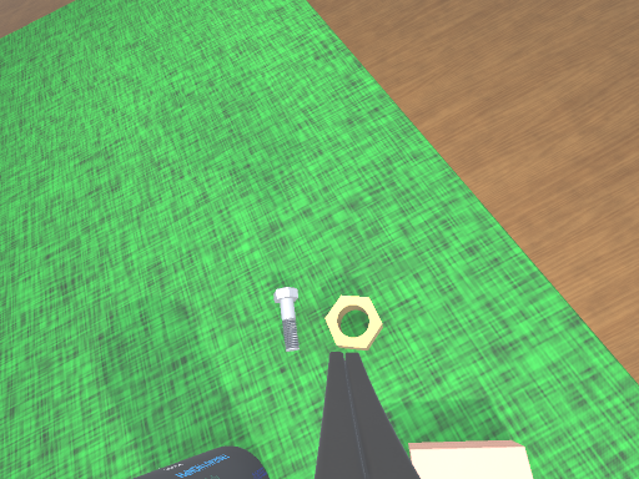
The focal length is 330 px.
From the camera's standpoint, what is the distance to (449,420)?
0.756 feet

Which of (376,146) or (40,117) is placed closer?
(376,146)

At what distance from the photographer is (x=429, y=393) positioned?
0.240 meters

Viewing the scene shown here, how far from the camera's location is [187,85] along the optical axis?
0.439 metres

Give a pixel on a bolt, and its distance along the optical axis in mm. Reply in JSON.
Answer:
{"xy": [288, 316], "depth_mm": 269}

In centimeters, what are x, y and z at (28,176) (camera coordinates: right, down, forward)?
(-38.4, -8.3, 42.9)

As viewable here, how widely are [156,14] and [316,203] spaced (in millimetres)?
466

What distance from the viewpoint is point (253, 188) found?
34.7 cm

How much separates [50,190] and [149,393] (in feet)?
0.990

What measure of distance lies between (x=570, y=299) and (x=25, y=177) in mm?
1097

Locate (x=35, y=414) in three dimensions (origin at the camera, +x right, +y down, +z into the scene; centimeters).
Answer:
(-25.6, 15.8, 29.4)

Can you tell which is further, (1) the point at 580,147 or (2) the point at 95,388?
(1) the point at 580,147

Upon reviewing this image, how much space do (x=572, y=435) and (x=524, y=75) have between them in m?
1.233

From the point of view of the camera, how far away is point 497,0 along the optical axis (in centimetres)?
126.4

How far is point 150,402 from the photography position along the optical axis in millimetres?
278

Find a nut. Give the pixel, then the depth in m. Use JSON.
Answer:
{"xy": [346, 308], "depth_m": 0.263}

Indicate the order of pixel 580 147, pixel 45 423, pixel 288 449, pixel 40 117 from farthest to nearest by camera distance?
pixel 580 147, pixel 40 117, pixel 45 423, pixel 288 449

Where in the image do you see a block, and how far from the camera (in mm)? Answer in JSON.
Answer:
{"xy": [471, 459], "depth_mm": 199}

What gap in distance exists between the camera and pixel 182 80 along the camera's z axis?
446 mm

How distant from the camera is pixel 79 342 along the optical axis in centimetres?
31.5
